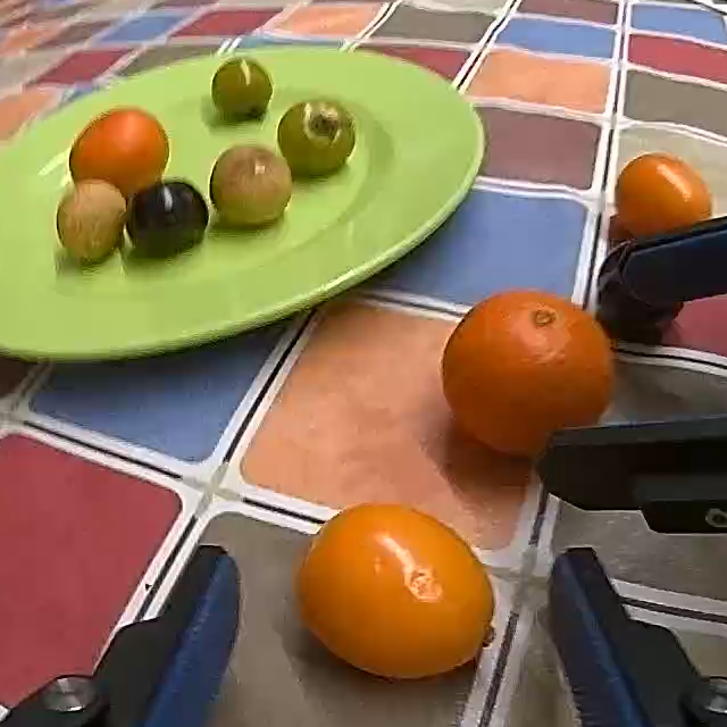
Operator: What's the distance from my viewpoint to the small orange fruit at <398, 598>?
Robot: 11.9cm, roughly.
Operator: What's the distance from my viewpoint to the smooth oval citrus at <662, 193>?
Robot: 20.4cm, roughly.
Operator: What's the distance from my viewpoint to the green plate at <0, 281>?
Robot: 21.6cm, roughly.
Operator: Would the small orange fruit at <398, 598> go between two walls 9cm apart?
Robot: Yes.
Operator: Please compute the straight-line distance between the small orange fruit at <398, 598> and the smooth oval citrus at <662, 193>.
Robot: approx 15.5cm
